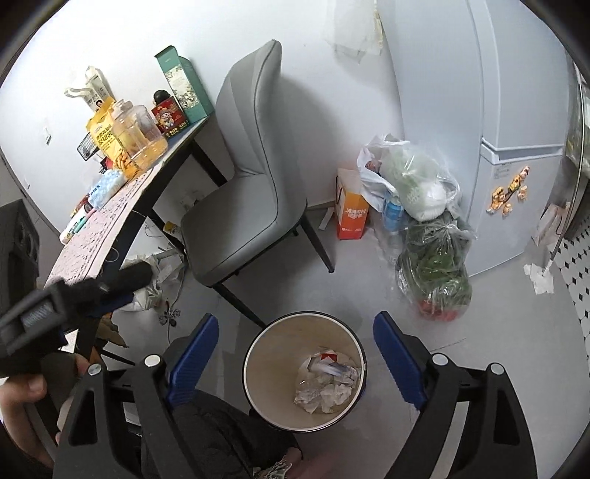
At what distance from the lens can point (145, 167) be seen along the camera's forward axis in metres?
0.50

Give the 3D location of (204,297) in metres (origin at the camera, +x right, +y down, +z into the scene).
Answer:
(-0.492, 0.246, 1.152)

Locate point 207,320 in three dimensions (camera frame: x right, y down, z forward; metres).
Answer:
(-0.042, 0.032, 0.100)

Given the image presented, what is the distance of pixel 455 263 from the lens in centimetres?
57.5

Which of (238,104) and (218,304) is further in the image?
(218,304)

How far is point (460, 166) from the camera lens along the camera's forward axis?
19.44 inches

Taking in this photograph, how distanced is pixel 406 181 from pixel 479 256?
0.39 m

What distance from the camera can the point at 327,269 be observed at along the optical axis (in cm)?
100.2

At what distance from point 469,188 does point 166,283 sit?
1645 millimetres

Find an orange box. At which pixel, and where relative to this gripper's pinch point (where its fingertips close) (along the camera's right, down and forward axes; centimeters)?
(350, 214), offset (23.3, -19.9, 79.7)

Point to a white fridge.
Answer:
[508, 184]

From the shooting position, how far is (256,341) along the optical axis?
1.451ft

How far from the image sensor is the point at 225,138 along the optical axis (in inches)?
31.18

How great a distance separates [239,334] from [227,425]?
27.22 inches

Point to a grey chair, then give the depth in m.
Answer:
(250,199), 0.745 m

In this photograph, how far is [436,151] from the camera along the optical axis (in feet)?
1.91

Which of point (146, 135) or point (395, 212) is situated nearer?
point (146, 135)

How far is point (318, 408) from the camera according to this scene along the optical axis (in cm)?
48.6

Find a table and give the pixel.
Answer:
(95, 235)

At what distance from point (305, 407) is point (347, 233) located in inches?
29.76
